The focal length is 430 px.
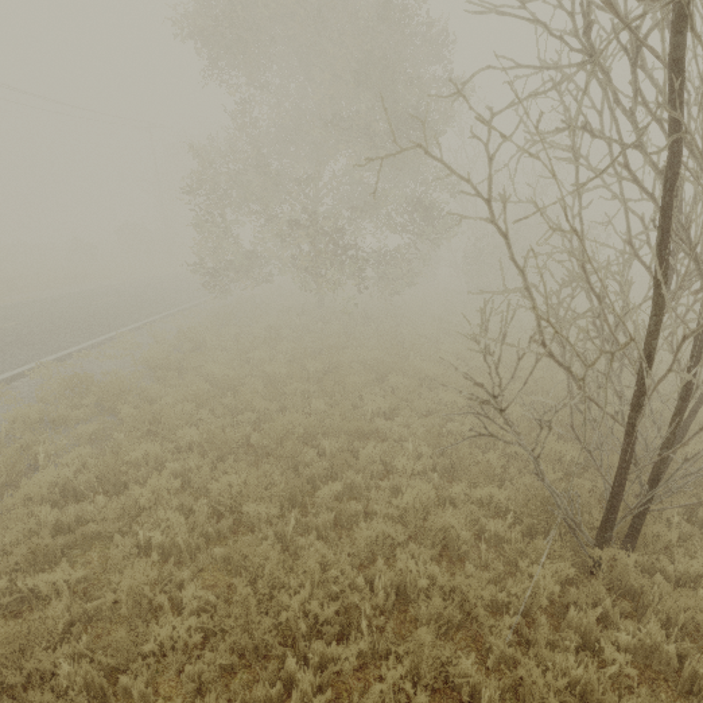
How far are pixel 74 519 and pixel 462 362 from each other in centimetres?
1029

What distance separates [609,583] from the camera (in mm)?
4951

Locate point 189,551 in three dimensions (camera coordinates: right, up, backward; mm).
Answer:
(-2049, -2545, -5336)

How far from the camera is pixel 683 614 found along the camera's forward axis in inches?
157

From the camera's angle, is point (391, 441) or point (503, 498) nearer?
point (503, 498)

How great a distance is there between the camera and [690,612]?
412 centimetres

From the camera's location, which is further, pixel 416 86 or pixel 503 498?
pixel 416 86

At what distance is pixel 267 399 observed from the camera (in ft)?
31.5

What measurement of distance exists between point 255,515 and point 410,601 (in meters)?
2.26

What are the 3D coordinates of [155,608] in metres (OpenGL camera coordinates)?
(-2.16, -2.84, -4.61)

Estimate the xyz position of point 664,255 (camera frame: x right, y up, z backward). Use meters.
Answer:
(2.51, 0.76, -3.44)

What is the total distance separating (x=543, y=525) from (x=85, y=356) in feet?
41.0

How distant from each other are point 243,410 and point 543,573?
6514mm

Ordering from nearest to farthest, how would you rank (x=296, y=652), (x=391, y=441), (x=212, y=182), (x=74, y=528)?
(x=296, y=652)
(x=74, y=528)
(x=391, y=441)
(x=212, y=182)

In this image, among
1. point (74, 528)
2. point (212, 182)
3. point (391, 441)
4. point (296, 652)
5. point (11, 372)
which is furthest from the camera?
point (212, 182)

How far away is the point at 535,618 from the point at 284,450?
14.0ft

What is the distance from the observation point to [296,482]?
6296 mm

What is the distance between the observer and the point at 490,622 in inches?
162

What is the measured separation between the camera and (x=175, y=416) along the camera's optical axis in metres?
8.68

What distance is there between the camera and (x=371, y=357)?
12640 mm

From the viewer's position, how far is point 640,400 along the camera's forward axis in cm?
400

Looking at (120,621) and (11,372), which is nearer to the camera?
(120,621)
